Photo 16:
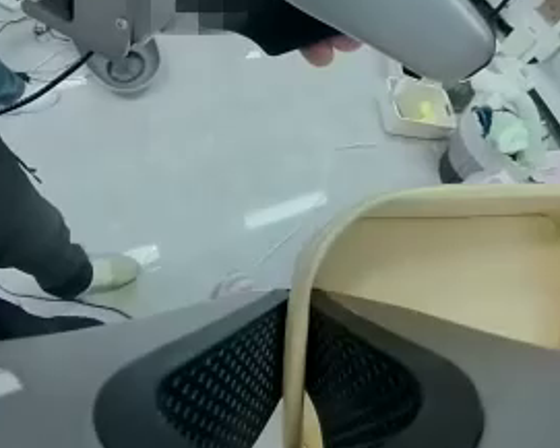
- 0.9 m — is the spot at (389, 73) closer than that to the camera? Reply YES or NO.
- NO
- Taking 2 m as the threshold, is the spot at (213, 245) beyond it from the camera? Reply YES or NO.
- NO
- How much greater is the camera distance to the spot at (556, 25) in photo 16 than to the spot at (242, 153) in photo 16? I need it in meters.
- Approximately 0.172 m
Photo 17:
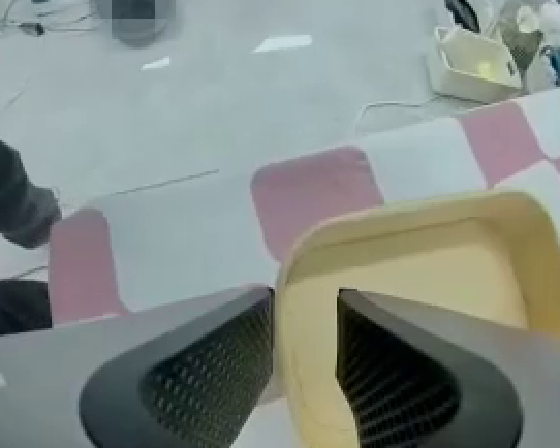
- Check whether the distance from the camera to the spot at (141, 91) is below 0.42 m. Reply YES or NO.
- NO
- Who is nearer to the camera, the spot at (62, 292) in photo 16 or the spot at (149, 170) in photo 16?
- The spot at (62, 292) in photo 16
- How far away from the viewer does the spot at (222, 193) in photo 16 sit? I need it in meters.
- Approximately 0.986 m
